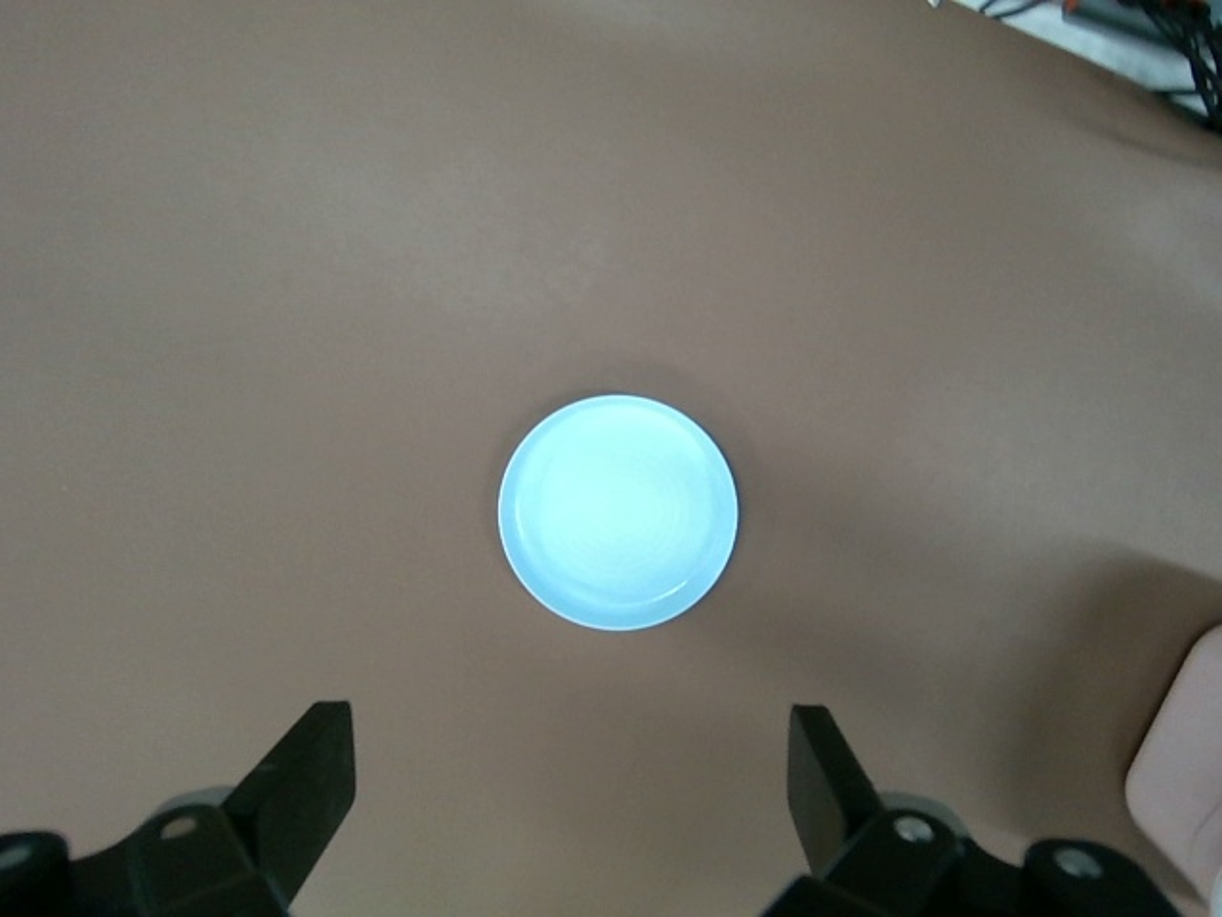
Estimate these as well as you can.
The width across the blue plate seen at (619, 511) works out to 188 mm.
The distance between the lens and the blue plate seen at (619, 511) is 591 mm.
